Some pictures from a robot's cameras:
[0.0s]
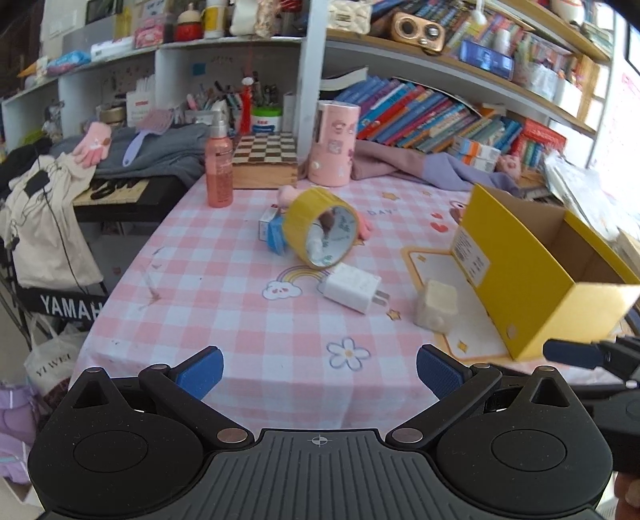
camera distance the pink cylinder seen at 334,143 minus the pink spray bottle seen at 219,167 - 10 cm.
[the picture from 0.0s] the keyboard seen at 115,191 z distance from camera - 45 cm.
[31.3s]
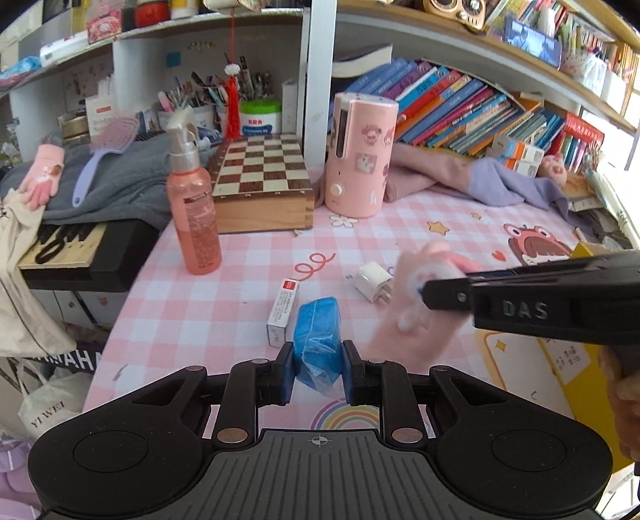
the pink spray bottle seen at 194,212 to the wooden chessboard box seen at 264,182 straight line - 14 cm.
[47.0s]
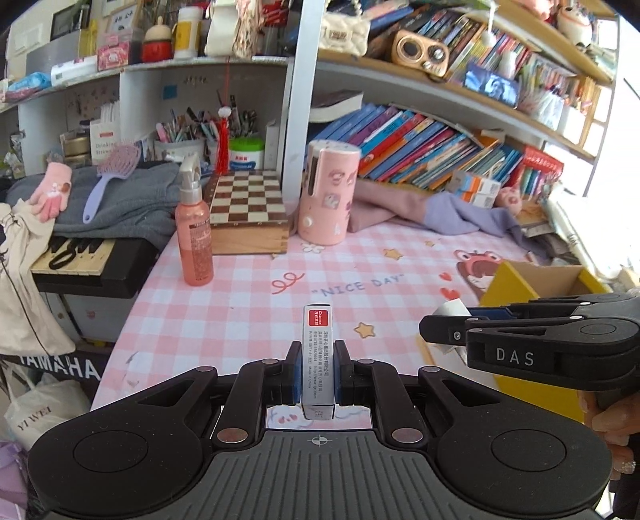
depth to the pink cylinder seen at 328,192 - 44 cm.
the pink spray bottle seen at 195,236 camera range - 33 cm.
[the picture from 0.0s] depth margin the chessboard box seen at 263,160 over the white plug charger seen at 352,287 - 21 cm.
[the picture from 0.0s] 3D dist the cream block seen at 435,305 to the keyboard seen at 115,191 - 56 cm.
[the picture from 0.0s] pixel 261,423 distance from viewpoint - 28 cm.
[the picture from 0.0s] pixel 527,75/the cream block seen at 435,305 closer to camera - The cream block seen at 435,305.
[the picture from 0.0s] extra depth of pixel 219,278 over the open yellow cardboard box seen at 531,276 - 7 cm.
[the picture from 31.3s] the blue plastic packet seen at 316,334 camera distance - 13 cm.
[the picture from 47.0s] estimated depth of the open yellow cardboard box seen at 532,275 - 34 cm.
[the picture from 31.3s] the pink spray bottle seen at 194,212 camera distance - 25 cm.
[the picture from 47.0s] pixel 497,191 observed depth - 69 cm.
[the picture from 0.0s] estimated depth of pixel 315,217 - 30 cm.
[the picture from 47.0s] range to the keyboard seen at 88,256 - 36 cm.
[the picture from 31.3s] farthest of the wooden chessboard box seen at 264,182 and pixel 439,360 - The wooden chessboard box seen at 264,182.
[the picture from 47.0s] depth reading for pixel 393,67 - 48 cm.
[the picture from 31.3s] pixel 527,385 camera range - 22 cm.
